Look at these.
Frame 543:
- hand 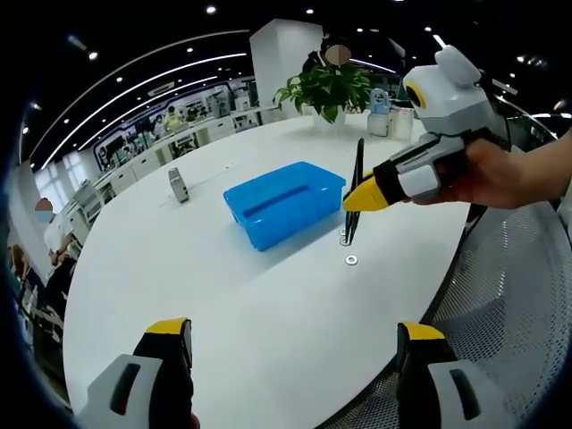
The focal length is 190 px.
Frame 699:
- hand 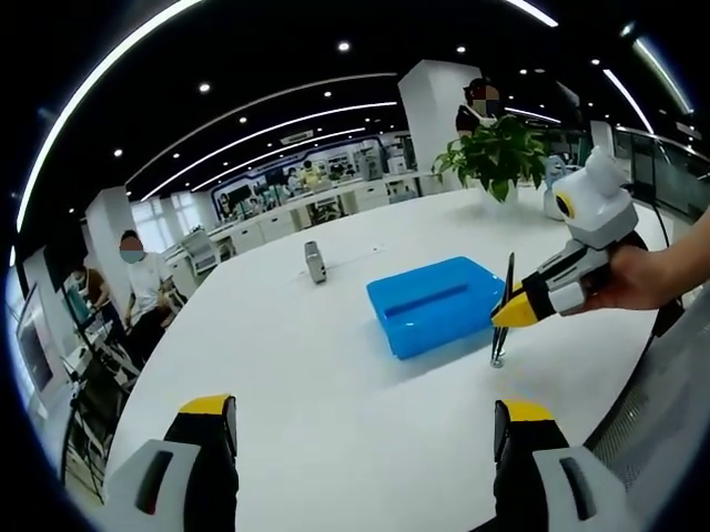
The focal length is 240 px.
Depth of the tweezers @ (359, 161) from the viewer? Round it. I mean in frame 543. Around 17 cm
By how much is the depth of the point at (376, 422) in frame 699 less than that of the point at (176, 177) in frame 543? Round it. 17 cm
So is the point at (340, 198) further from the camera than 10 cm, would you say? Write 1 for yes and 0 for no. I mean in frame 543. 1
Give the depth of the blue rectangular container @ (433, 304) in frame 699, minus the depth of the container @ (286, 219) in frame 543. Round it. 10 cm
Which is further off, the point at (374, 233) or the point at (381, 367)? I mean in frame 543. The point at (374, 233)
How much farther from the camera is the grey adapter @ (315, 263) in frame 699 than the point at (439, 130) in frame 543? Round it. 38 cm
